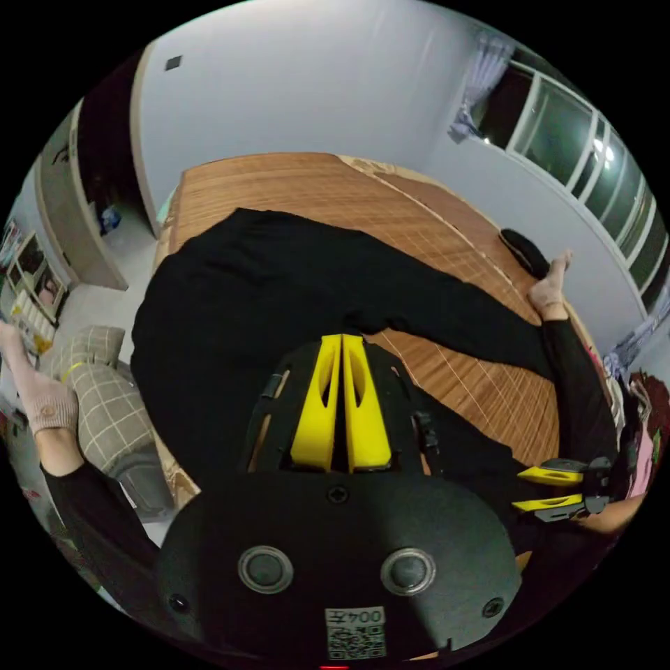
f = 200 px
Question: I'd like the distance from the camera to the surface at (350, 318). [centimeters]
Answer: about 30.5cm

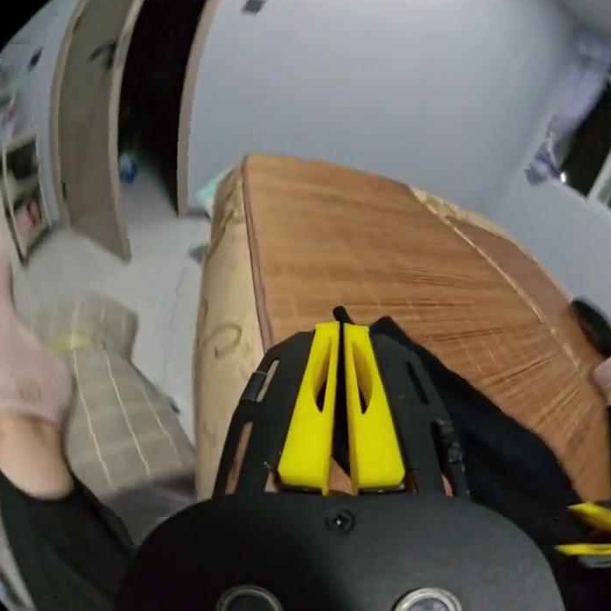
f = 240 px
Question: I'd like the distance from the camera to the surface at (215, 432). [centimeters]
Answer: about 28.0cm

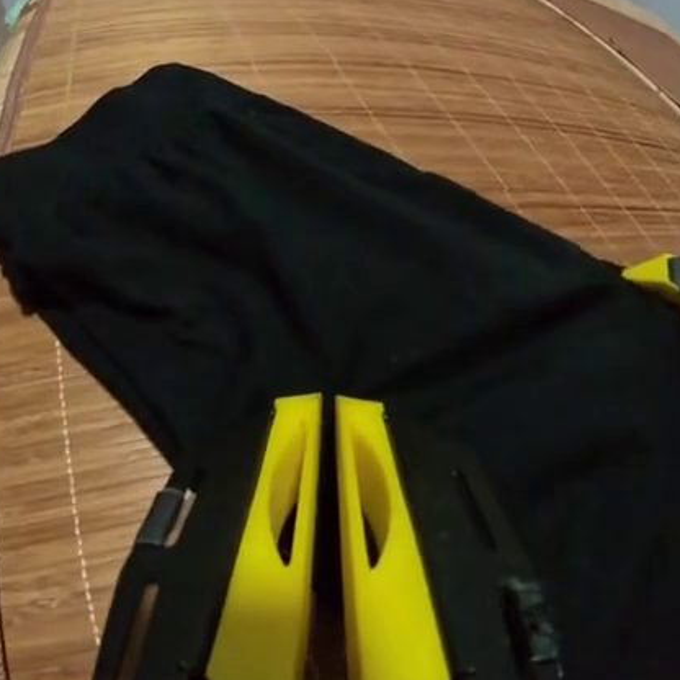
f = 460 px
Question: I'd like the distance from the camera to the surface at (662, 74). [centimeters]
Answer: about 79.8cm

